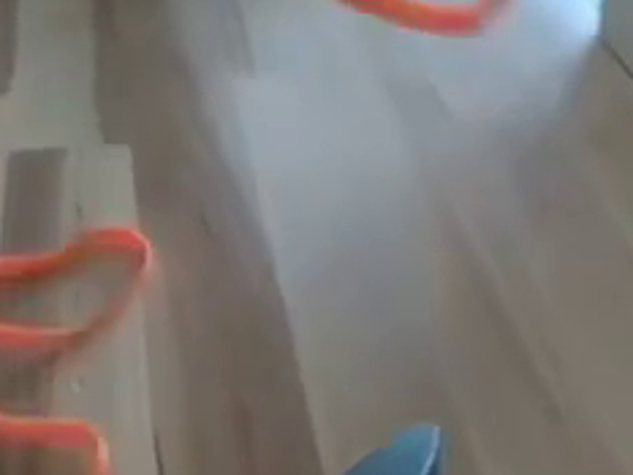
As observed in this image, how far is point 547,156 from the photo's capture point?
0.370 metres

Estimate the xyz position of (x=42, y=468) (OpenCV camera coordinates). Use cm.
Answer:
(-7.3, 6.3, 25.3)

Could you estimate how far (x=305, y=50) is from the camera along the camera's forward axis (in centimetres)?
43.0

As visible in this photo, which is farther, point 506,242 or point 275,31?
point 275,31

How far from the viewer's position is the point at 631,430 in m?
0.258

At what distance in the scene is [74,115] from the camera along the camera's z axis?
0.383 meters

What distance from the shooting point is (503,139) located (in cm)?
37.8

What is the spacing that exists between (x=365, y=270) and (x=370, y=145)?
0.252ft

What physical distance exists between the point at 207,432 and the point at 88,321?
60 millimetres

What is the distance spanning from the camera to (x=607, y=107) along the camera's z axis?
399 mm

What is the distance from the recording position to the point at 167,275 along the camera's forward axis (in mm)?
312

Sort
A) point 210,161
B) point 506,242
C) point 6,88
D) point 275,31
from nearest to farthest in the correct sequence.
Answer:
point 506,242
point 210,161
point 6,88
point 275,31

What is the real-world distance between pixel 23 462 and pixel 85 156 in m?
0.142

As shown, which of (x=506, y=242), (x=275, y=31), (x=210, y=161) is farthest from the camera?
(x=275, y=31)

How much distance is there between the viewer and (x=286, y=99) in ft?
1.302

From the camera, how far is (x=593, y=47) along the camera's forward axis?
1.451ft

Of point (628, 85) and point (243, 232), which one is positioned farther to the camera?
point (628, 85)

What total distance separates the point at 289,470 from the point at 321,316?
0.204ft

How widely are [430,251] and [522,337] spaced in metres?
0.051

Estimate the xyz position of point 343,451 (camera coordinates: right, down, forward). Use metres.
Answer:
(0.008, 0.062, 0.254)

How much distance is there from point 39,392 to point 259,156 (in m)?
0.133

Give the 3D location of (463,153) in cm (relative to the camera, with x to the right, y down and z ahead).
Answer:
(6.2, -3.5, 37.0)
